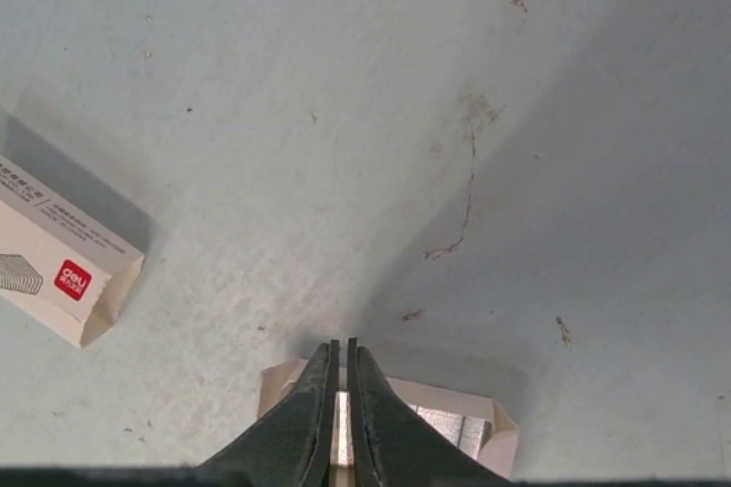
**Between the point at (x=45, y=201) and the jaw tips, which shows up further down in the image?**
In the image, the jaw tips appear further down.

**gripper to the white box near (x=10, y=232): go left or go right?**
Pretty sure it's left.

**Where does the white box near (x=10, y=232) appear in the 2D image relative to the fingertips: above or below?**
The white box near (x=10, y=232) appears above the fingertips in the 2D image.

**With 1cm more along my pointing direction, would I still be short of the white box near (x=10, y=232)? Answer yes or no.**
Yes

